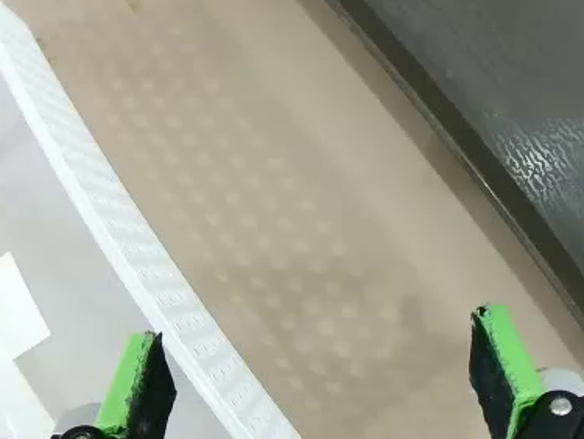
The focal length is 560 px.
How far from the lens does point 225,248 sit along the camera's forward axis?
0.256 meters

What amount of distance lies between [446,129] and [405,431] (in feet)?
0.447

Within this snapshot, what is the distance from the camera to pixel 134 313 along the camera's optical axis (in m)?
0.260

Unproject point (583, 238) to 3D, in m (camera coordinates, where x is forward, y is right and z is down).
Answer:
(0.231, 0.130, 0.011)

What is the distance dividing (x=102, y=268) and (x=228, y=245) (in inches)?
2.52

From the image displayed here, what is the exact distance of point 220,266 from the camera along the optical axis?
25.7 cm

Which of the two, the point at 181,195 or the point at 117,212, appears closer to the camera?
the point at 117,212

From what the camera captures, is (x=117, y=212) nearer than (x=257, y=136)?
Yes

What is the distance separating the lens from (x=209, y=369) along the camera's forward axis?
0.632 ft

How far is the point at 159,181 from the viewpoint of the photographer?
10.32 inches

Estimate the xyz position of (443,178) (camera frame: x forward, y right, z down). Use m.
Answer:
(0.242, 0.066, -0.018)

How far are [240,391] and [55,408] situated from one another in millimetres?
119

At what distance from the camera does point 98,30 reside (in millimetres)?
269

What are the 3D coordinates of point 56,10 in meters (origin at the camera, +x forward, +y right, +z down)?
(0.275, -0.129, -0.112)

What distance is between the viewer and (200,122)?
259 millimetres

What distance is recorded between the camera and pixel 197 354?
0.638ft

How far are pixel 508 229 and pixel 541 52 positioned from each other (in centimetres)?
8.4

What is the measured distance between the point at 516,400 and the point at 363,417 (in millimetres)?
153

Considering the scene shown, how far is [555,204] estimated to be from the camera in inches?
9.18

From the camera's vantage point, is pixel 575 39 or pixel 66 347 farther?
pixel 66 347

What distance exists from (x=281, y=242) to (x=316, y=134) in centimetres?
5.1
